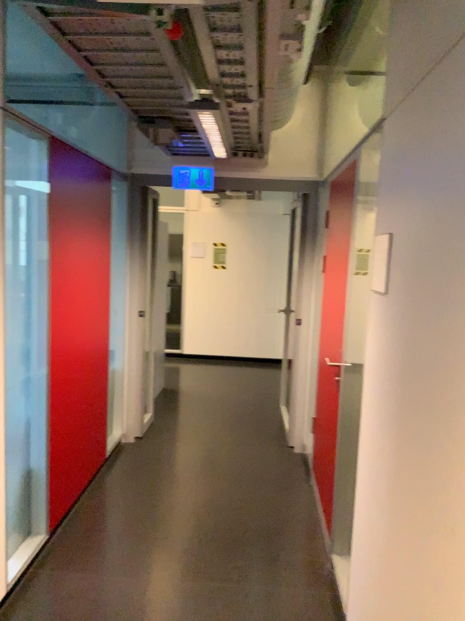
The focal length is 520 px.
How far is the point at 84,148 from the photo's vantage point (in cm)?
365

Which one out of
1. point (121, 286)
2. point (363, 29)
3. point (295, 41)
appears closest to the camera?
point (295, 41)

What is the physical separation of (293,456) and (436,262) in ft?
9.97

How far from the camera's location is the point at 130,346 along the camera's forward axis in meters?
4.11

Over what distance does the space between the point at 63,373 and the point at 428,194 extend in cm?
215

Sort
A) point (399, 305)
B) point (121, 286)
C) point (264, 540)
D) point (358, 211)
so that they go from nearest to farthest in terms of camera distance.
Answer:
point (399, 305) → point (358, 211) → point (264, 540) → point (121, 286)

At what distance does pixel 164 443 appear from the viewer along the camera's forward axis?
426 cm

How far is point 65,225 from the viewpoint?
9.12ft

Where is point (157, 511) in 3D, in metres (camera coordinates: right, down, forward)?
(-0.45, 1.27, 3.16)

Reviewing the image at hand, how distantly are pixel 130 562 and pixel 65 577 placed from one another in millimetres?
323

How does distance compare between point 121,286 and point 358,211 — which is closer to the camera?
point 358,211

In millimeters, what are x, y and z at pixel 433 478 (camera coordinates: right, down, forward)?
(475, 409, 1219)

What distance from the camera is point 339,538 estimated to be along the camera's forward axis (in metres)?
2.63

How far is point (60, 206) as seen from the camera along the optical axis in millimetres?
2732

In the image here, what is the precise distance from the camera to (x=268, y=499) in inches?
132

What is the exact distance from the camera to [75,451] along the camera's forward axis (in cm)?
308

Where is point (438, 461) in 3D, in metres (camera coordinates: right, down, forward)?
(0.47, 0.36, 1.19)

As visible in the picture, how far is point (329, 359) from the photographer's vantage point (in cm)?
326

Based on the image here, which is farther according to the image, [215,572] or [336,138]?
[336,138]

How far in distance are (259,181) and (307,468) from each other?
7.08 ft

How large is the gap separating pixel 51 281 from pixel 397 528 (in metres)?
2.01

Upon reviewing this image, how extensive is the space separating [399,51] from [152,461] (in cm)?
320

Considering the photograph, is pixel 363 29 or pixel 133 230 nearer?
pixel 363 29
